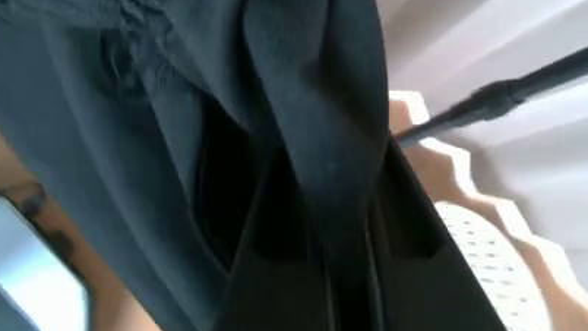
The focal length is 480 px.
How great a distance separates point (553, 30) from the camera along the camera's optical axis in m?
0.812

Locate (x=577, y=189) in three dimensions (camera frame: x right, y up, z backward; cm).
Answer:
(64.9, -5.5, -108.2)

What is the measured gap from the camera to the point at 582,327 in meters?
1.454

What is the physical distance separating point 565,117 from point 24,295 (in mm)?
1075

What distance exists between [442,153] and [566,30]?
637 millimetres

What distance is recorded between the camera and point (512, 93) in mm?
431

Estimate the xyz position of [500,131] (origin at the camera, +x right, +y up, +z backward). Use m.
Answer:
(0.496, 0.083, -1.126)

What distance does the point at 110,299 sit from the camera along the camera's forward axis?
3.518 ft

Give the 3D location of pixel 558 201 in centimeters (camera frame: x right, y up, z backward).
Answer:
(65.3, -8.8, -116.9)

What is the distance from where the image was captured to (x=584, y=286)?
137.8 cm

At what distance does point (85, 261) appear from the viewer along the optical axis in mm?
1060

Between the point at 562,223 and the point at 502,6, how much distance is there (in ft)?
2.158

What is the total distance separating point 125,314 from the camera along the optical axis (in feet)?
3.558

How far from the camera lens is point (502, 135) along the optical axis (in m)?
1.139

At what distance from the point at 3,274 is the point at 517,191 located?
119.0 centimetres

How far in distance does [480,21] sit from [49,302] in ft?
3.140

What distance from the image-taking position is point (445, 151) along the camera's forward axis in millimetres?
1386
